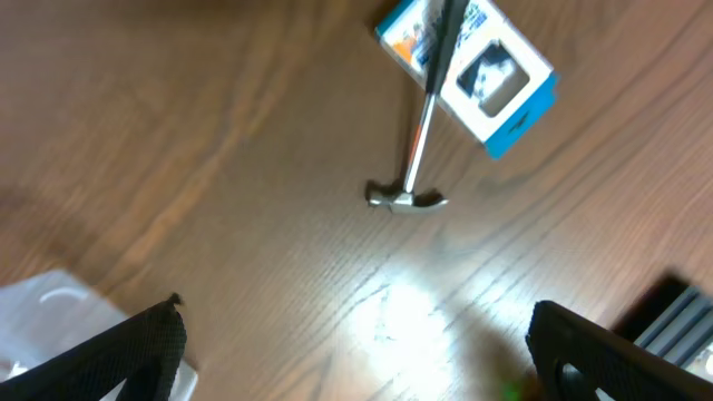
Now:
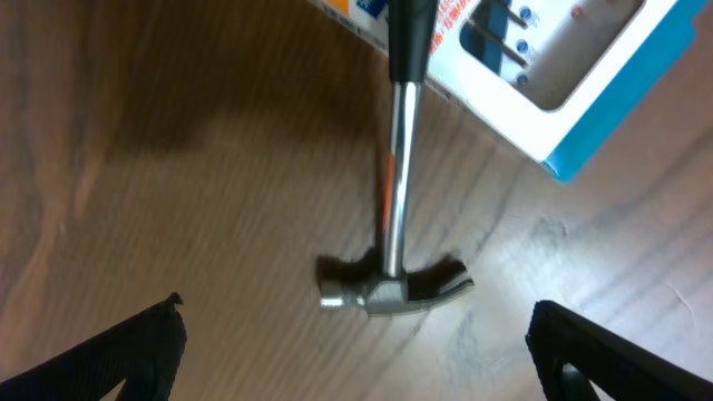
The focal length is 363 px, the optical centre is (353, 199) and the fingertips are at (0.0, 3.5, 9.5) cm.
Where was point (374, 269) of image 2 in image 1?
[398, 188]
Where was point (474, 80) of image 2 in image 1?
[459, 101]
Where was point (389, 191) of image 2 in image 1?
[414, 145]
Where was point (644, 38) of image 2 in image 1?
[531, 93]
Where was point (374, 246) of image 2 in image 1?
[399, 178]
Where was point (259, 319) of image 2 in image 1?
[329, 211]
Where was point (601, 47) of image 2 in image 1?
[513, 94]
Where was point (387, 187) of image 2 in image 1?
[413, 144]
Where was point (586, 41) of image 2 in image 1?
[508, 93]
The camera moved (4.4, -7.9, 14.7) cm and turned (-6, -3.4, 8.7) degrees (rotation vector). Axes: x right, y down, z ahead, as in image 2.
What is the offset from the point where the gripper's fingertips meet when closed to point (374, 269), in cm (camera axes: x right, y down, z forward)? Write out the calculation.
Same point in image 1: (398, 188)
Lens distortion: small
Without the rotation = (398, 188) rotated by (6, 3.4, -8.7) degrees = (415, 141)
Shift in y = 141 - 269 = -128 px
Pixels from centre = 141 - 199 = -58 px
Depth = (focal length * move down - pixels from centre * move ahead) / shift = (363 * (-7.9) - (-58) * 14.7) / (-128) = (-2867.7 - (-852.6)) / (-128) = -2015.1 / (-128) = 15.7 cm
Right of the camera = (x - centre x) * depth / focal length = (374 - 353) * 15.7 / 363 = 0.9 cm
Down from the camera = (y - centre y) * depth / focal length = (269 - 199) * 15.7 / 363 = 3.0 cm
From the fingertips = (right, down, depth) - fingertips = (0.9, 3.0, 15.7) - (0.0, 3.5, 9.5) = (0.9, -0.5, 6.2) cm
Would closing now pinch that exact spot? no
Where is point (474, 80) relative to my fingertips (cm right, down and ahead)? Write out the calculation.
Same point in image 1: (459, 101)
Lens distortion: small
Without the rotation = (459, 101) rotated by (6, 3.4, -8.7) degrees = (467, 39)
Shift in y = 39 - 80 = -41 px
Pixels from centre = 39 - 199 = -160 px
Depth = (focal length * move down - pixels from centre * move ahead) / shift = (363 * (-7.9) - (-160) * 14.7) / (-41) = (-2867.7 - (-2352)) / (-41) = -515.7 / (-41) = 12.6 cm
Right of the camera = (x - centre x) * depth / focal length = (474 - 353) * 12.6 / 363 = 4.2 cm
Down from the camera = (y - centre y) * depth / focal length = (80 - 199) * 12.6 / 363 = -4.1 cm
From the fingertips = (right, down, depth) - fingertips = (4.2, -4.1, 12.6) - (0.0, 3.5, 9.5) = (4.2, -7.6, 3.1) cm
Would closing now pinch that exact spot? no
